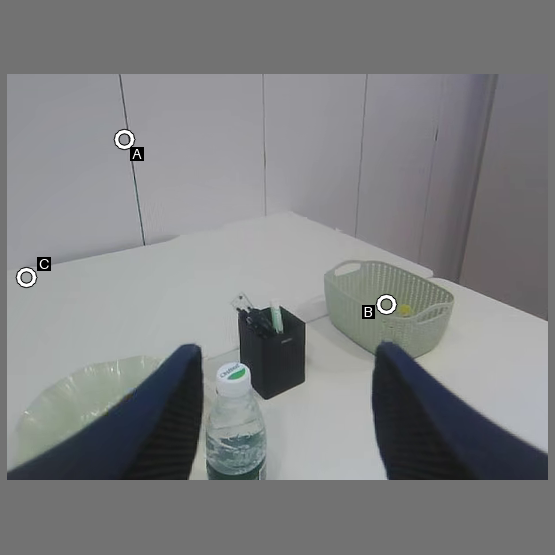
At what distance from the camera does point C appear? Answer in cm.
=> 101.4cm.
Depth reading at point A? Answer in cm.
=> 108.6cm.
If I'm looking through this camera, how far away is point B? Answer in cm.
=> 85.8cm.
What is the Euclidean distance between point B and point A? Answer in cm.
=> 75.0cm.
